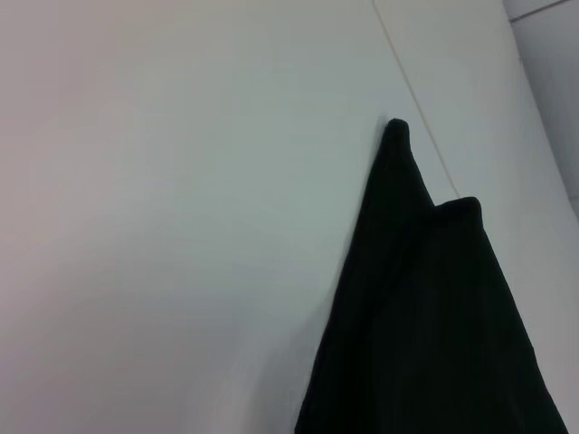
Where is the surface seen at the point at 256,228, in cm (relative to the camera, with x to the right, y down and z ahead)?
(-1.0, 0.3, 19.6)

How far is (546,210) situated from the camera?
0.757 meters

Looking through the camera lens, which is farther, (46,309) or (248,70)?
(248,70)

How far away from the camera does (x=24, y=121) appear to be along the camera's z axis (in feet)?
0.423

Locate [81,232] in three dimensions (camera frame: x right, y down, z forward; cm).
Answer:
(-4.9, 0.3, 13.5)

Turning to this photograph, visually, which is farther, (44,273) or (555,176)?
(555,176)

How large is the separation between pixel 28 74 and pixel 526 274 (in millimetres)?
531

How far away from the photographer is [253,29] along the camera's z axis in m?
0.226

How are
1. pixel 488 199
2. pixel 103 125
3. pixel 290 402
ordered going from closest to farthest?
1. pixel 103 125
2. pixel 290 402
3. pixel 488 199

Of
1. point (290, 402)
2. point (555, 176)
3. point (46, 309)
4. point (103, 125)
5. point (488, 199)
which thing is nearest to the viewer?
point (46, 309)

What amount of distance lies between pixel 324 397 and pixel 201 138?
0.105 meters

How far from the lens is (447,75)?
47.8cm

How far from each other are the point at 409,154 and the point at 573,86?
2.287 feet

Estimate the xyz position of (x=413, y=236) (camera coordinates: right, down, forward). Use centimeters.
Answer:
(7.5, 0.9, 31.6)

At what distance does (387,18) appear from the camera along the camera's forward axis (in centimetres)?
37.6

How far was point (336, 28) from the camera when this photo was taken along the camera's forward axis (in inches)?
11.78

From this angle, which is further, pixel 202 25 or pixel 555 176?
pixel 555 176

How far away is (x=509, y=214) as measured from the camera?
56.0 centimetres

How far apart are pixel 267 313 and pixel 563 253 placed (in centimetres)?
71.5

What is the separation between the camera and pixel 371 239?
271mm

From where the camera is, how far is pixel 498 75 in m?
0.676

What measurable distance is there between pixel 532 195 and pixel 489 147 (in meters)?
0.177

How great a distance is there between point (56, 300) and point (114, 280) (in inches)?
0.66
